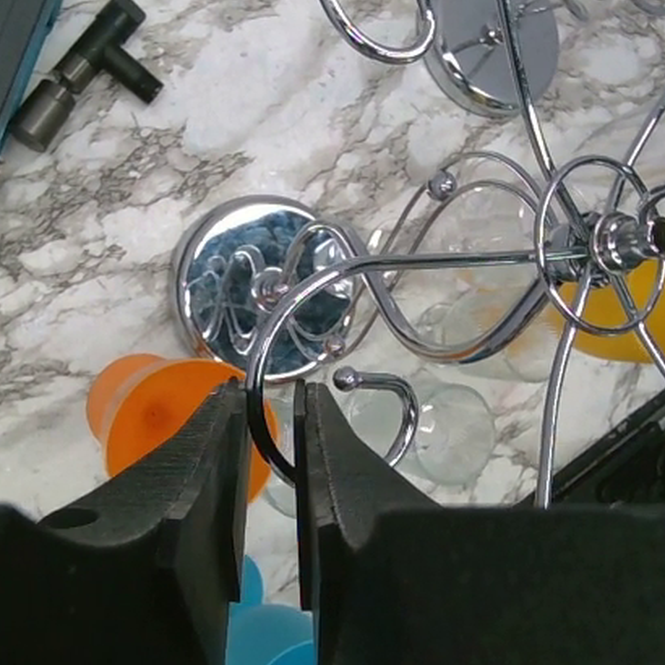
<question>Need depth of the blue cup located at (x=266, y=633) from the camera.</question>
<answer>Around 13.5 inches.</answer>
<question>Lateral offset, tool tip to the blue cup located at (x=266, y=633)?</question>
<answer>Left by 0.5 inches.</answer>
